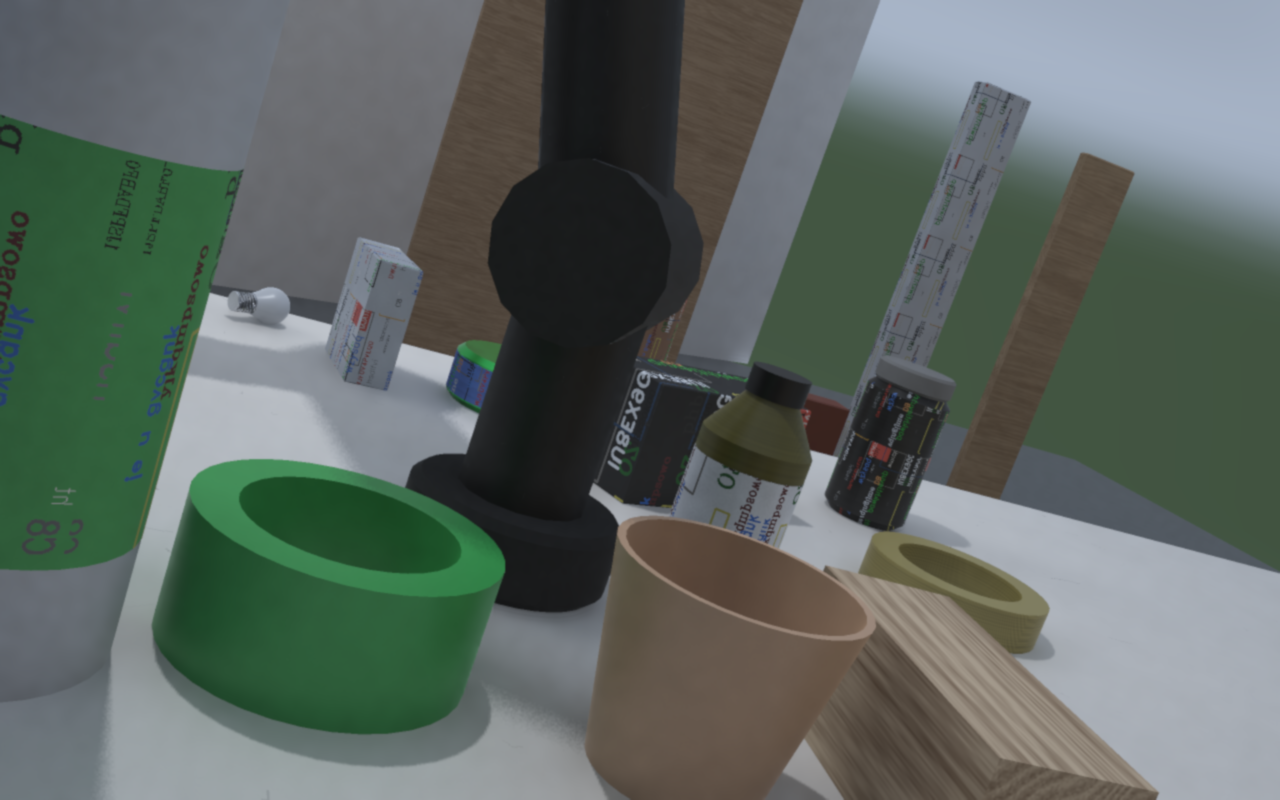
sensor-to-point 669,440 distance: 0.74 m.
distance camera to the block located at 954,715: 0.41 m.
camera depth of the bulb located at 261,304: 0.85 m.
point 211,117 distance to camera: 0.33 m.
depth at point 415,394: 0.82 m.
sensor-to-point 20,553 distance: 0.33 m.
